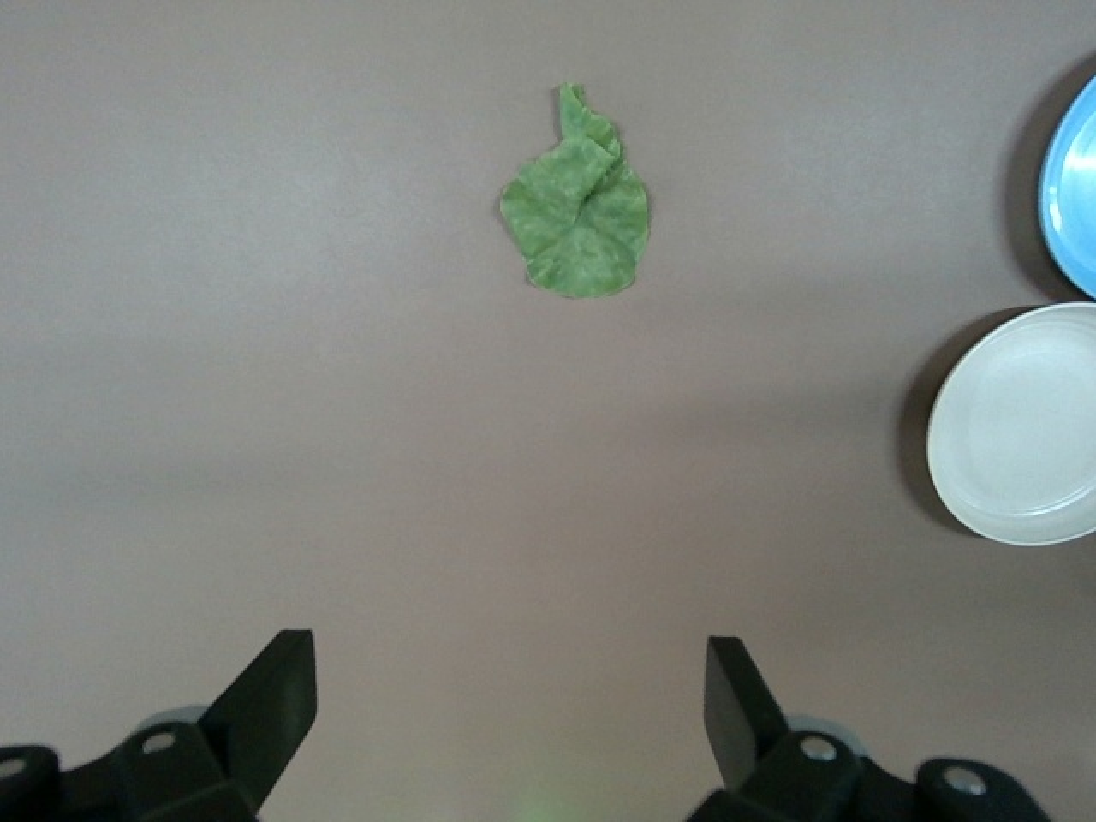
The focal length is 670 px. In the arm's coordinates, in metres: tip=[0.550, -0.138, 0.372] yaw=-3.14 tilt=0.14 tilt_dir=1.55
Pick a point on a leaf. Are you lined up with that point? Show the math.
Leaf: at (572, 209)
Going straight down, the gripper lands at: (541, 390)
Error right in the image ≈ 0.026 m
Error up in the image ≈ 0.138 m
Image right, in the arm's axes = (cos(yaw), sin(yaw)) = (cos(-3.14), sin(-3.14)) = (-1.000, -0.002)
Image up, in the arm's axes = (-sin(yaw), cos(yaw)) = (0.002, -1.000)
Move = error right × image right + error up × image up = 0.026 × (-1.000, -0.002) + 0.138 × (0.002, -1.000) = (-0.026, -0.138) m
New position = tip + move = (0.550, -0.138) + (-0.026, -0.138) = (0.524, -0.276) m
Distance to move = √((-0.026)² + (-0.138)²) = 0.140 m
Lined up (within 0.02 m)? 0.140 ≥ 0.02, so no
